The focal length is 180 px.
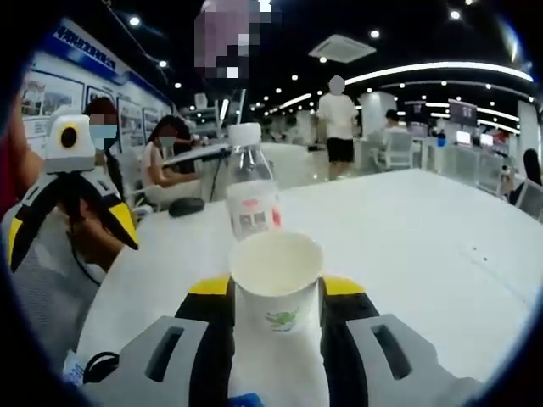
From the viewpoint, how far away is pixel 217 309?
68 mm

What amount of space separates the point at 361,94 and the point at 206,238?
5.58 metres

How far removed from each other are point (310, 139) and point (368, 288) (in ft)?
17.00

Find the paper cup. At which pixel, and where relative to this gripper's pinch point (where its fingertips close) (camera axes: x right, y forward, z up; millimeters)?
(277, 284), offset (-10, -24, 3)

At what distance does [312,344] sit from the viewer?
118 mm

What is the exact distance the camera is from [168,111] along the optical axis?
12.752 feet

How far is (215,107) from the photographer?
3.91 m

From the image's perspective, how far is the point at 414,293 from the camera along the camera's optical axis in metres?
0.14

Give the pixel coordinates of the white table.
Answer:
(441, 246)

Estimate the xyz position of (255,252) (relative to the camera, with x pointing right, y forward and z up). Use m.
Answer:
(-0.015, 0.136, -0.041)

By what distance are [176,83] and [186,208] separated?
462.5 cm

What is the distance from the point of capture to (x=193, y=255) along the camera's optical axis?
0.26 meters

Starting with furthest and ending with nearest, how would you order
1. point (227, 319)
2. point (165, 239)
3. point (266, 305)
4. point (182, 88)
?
1. point (182, 88)
2. point (165, 239)
3. point (266, 305)
4. point (227, 319)

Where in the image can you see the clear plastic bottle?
(251, 193)

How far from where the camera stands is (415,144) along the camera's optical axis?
2454mm

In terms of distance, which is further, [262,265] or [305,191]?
[305,191]

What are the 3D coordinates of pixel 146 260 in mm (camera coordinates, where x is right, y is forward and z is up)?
(-220, 237, -103)

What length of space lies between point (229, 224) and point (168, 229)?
0.14 meters

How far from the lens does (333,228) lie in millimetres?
306

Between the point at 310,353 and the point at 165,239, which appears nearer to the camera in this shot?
the point at 310,353
